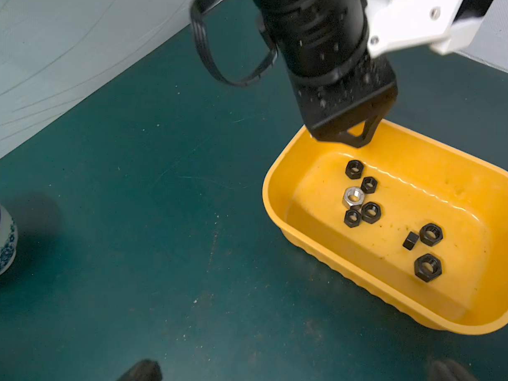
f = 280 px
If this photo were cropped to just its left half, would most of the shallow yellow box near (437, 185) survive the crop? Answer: no
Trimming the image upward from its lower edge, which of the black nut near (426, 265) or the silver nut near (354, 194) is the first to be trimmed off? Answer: the black nut
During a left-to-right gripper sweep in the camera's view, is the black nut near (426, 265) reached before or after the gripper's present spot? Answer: after
